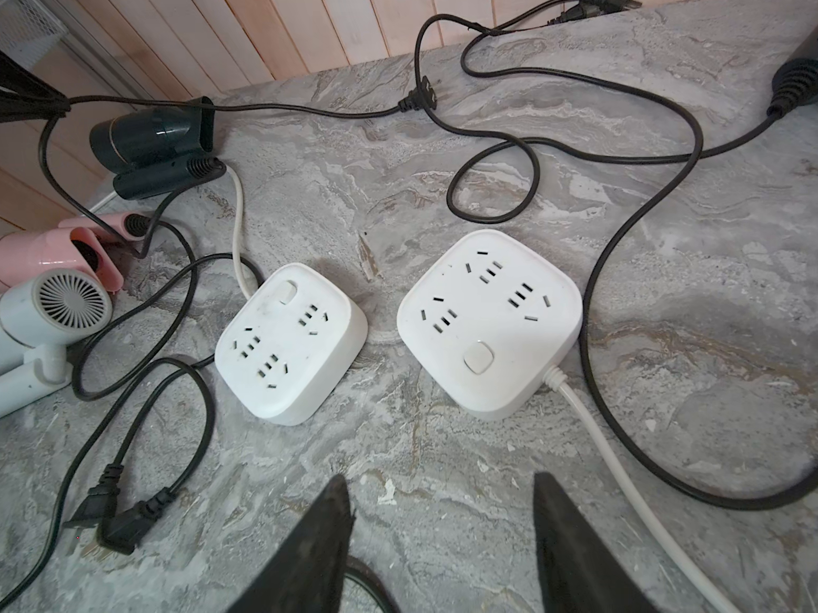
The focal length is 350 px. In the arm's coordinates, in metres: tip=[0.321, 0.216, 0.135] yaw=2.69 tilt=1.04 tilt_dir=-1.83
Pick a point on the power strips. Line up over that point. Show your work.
Power strips: at (292, 343)
Where the gripper would land: (513, 510)
Error right in the picture ≈ -0.144 m
Error up in the picture ≈ 0.097 m
Picture right, in the arm's axes = (cos(yaw), sin(yaw)) = (cos(2.69), sin(2.69)) = (-0.900, 0.436)
Picture up, in the arm's axes = (-sin(yaw), cos(yaw)) = (-0.436, -0.900)
Move = error right × picture right + error up × picture up = -0.144 × (-0.900, 0.436) + 0.097 × (-0.436, -0.900) = (0.087, -0.150) m
Target = tip + move = (0.321, 0.216) + (0.087, -0.150) = (0.408, 0.066) m
Distance to move = √(0.087² + (-0.150)²) = 0.173 m
Lined up to begin with (within 0.02 m)? 0.173 ≥ 0.02, so no
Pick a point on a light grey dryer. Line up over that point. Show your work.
Light grey dryer: at (30, 315)
Where the gripper would land: (513, 510)
Error right in the picture ≈ -0.411 m
Error up in the picture ≈ 0.142 m
Picture right, in the arm's axes = (cos(yaw), sin(yaw)) = (cos(2.69), sin(2.69)) = (-0.900, 0.436)
Picture up, in the arm's axes = (-sin(yaw), cos(yaw)) = (-0.436, -0.900)
Move = error right × picture right + error up × picture up = -0.411 × (-0.900, 0.436) + 0.142 × (-0.436, -0.900) = (0.308, -0.307) m
Target = tip + move = (0.321, 0.216) + (0.308, -0.307) = (0.629, -0.091) m
Distance to move = √(0.308² + (-0.307)²) = 0.435 m
Lined up to begin with (within 0.02 m)? 0.435 ≥ 0.02, so no
